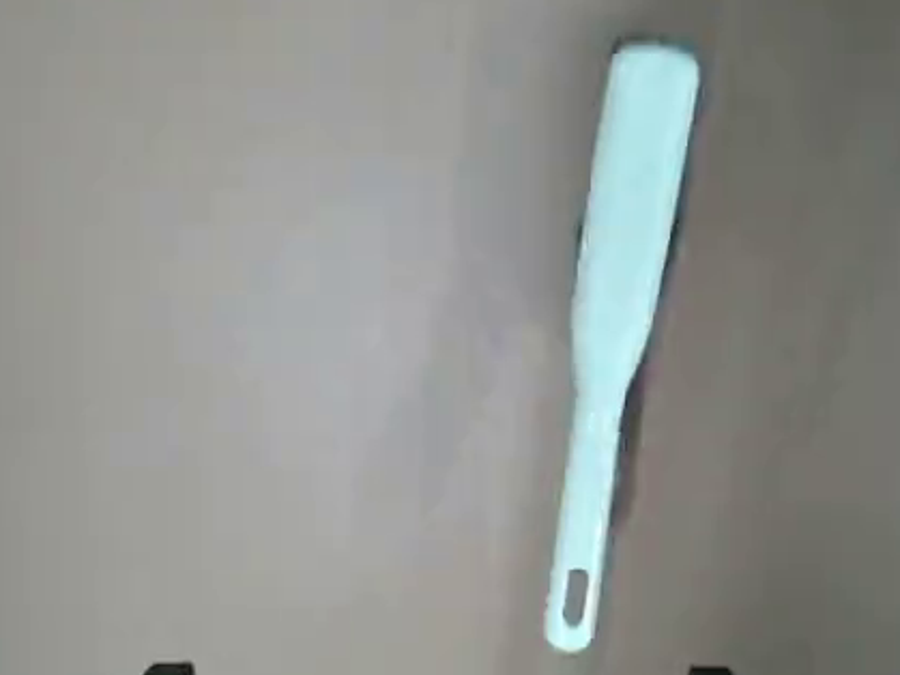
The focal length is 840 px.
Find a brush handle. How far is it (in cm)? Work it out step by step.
Pixel: (589, 478)
Edge pixels: (566, 650), (602, 403)
Apparent size = √((602 − 566)² + (650 − 403)²) = 250 px
Actual size ≈ 12.1 cm
Distance = focal length × actual size ÷ apparent size = 840 × 12.1 ÷ 250 = 40.7 cm
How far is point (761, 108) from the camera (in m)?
0.402
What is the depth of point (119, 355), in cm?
46.5
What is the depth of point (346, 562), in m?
0.497
